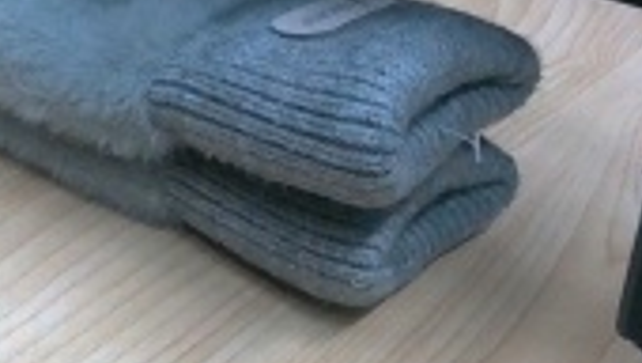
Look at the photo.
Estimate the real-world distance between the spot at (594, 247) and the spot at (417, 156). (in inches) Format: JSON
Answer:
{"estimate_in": 3.6}
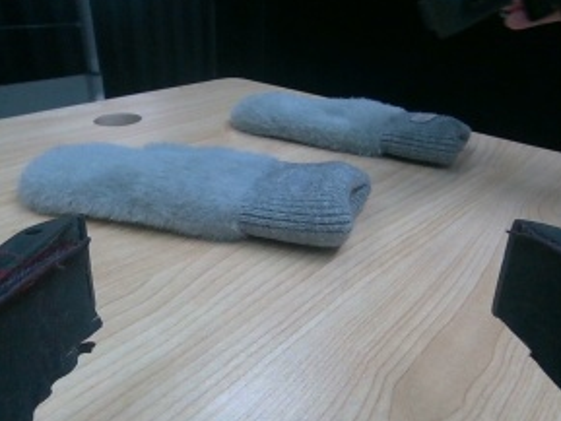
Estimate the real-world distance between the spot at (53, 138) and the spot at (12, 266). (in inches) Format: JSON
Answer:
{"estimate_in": 14.6}
